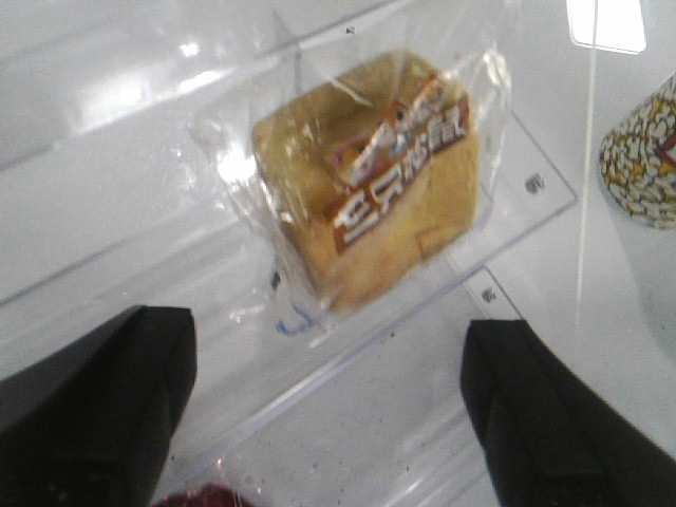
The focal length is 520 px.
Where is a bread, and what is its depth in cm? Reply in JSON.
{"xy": [370, 158], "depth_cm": 15.5}
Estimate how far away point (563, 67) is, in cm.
40.7
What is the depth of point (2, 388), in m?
0.080
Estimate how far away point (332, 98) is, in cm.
15.8
